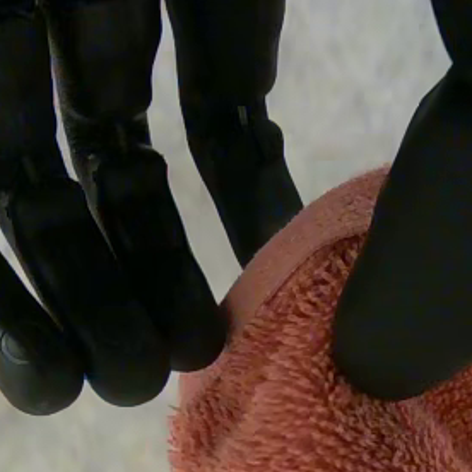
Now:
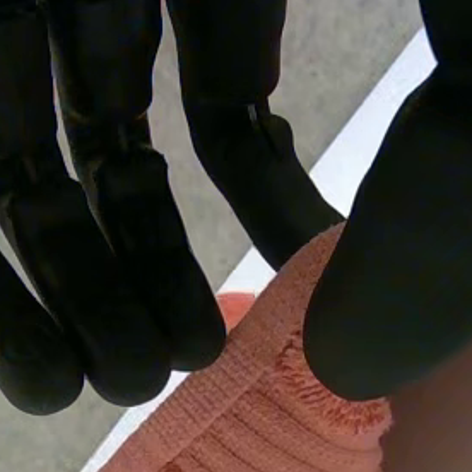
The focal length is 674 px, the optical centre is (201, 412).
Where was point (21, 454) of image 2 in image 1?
out of view
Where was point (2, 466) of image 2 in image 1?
out of view
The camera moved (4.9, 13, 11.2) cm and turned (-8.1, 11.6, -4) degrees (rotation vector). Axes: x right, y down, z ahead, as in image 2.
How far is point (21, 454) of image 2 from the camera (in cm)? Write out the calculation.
In image 1: out of view, so can't triangulate
Depth ≈ 60.3 cm
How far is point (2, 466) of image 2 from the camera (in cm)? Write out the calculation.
In image 1: out of view, so can't triangulate
Depth ≈ 59.9 cm
